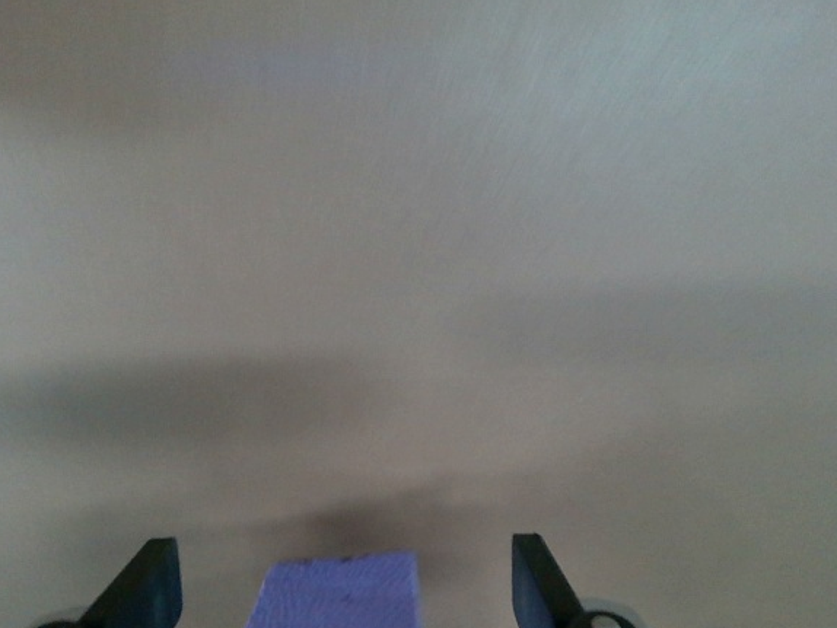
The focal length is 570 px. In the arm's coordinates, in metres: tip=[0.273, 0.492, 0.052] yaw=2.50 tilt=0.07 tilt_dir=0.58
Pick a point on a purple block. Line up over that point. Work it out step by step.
Purple block: pixel (336, 622)
Going straight down, the gripper lands at: (359, 468)
Offset right in the image: about -0.004 m
Offset up in the image: about -0.027 m
Image right, in the arm's axes = (cos(yaw), sin(yaw)) = (cos(2.50), sin(2.50)) = (-0.801, 0.598)
Image up, in the arm's axes = (-sin(yaw), cos(yaw)) = (-0.598, -0.801)
Move = offset right * image right + offset up * image up = -0.004 * (-0.801, 0.598) + (-0.027) * (-0.598, -0.801) = (0.019, 0.019) m
New position = tip + move = (0.273, 0.492) + (0.019, 0.019) = (0.292, 0.511) m
Distance to move = sqrt(0.019^2 + 0.019^2) = 0.027 m
Lined up before the move (within 0.02 m)? 0.027 >= 0.02, so no
